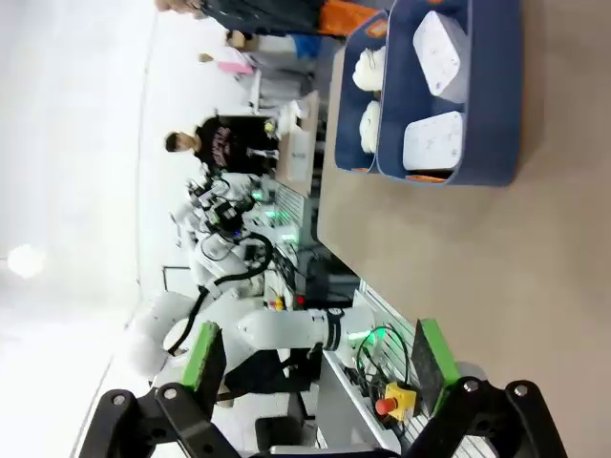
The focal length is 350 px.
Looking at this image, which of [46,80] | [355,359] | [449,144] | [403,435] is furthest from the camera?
[46,80]

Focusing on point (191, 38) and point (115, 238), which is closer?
point (115, 238)

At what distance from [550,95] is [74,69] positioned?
5.449 meters

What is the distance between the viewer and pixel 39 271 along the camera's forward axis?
143.41 inches

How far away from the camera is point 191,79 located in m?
4.755

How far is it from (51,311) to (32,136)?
2.392 metres

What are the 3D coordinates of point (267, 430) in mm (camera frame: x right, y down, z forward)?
(-349, 1757, 2748)

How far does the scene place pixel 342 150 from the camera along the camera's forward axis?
2.215 feet

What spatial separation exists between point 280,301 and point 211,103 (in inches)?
153.34

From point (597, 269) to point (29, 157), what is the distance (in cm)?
529.3

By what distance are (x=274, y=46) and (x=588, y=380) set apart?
547.4 centimetres

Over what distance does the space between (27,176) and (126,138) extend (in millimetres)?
1548

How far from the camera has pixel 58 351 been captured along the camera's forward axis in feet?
10.324

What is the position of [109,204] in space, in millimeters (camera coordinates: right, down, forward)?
(-2687, -409, 4180)

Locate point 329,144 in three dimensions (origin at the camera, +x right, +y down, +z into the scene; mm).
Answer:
(70, -275, 1030)

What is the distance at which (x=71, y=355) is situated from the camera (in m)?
3.126

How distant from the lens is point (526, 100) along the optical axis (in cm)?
32.0

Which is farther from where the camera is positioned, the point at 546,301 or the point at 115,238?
the point at 115,238

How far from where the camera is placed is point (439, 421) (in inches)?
3.19

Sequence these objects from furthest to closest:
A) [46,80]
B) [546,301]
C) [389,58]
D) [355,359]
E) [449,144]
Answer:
[46,80] > [355,359] > [389,58] > [449,144] > [546,301]

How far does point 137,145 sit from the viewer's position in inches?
172.49

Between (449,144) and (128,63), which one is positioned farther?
(128,63)

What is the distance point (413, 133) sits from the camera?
45.8cm
